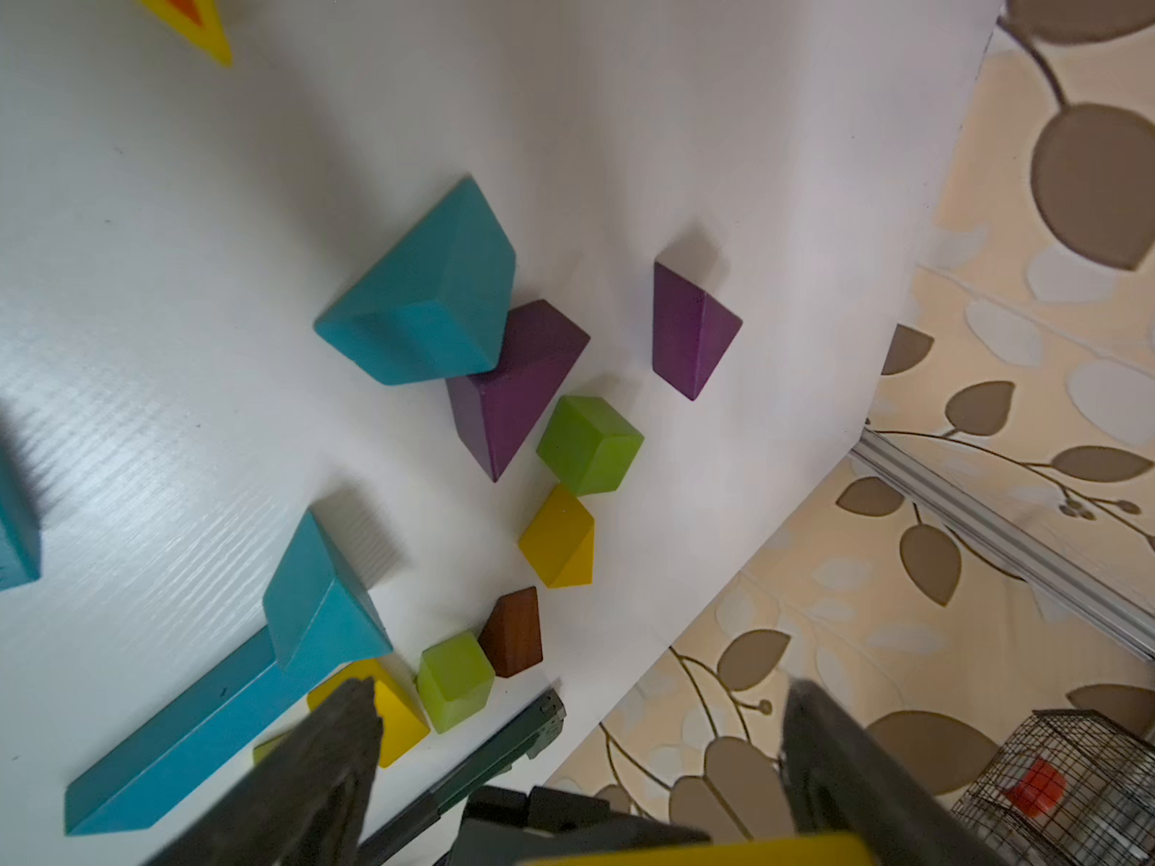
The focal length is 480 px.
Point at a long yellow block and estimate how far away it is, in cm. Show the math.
Pixel: (559, 536)
Endpoints: (542, 580), (588, 512)
Size in the image = sqrt((588 - 542)^2 + (580 - 512)^2) = 82 px
Real size ≈ 4.1 cm
Distance from the camera = focal length * real size / size in the image = 480 * 4.1 / 82 = 24.0 cm
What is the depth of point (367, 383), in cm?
14.9
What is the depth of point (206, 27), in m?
0.069
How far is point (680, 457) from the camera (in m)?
0.325
